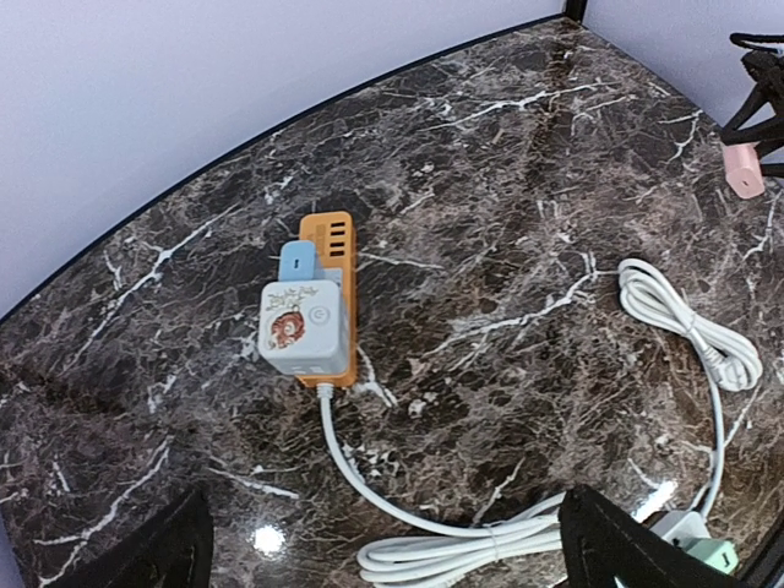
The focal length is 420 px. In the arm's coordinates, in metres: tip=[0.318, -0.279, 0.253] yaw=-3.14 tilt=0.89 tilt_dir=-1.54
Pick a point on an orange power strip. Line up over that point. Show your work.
Orange power strip: at (331, 229)
Spot straight below the gripper: (403, 501)
Error right in the picture ≈ -0.060 m
Error up in the picture ≈ 0.235 m
Picture right, in the arm's axes = (cos(yaw), sin(yaw)) = (cos(-3.14), sin(-3.14)) = (-1.000, -0.002)
Picture up, in the arm's axes = (-sin(yaw), cos(yaw)) = (0.002, -1.000)
Move = error right × picture right + error up × picture up = -0.060 × (-1.000, -0.002) + 0.235 × (0.002, -1.000) = (0.060, -0.235) m
Goal = tip + move = (0.318, -0.279) + (0.060, -0.235) = (0.378, -0.514) m
Length of the move = √(0.060² + (-0.235)²) = 0.243 m
Lined up to begin with (within 0.02 m)? 0.243 ≥ 0.02, so no
